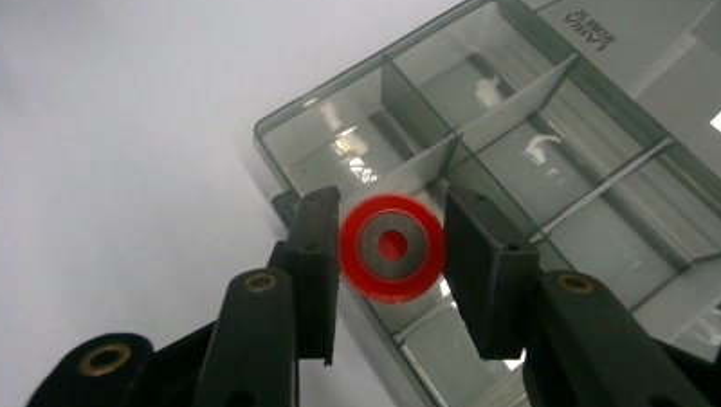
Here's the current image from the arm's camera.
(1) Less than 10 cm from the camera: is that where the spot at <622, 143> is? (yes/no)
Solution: No
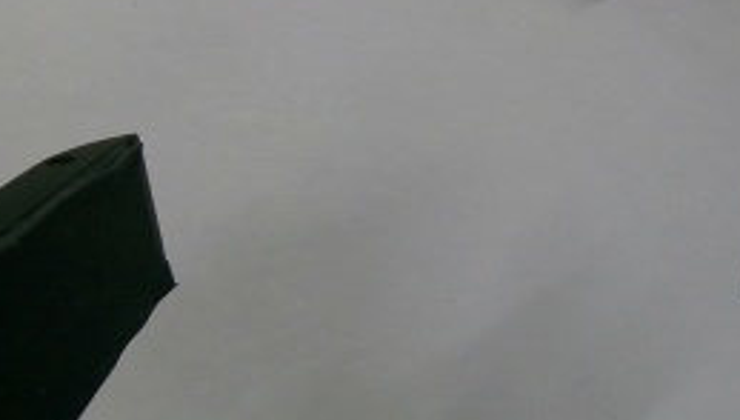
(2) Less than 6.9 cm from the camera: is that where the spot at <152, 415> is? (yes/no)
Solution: No
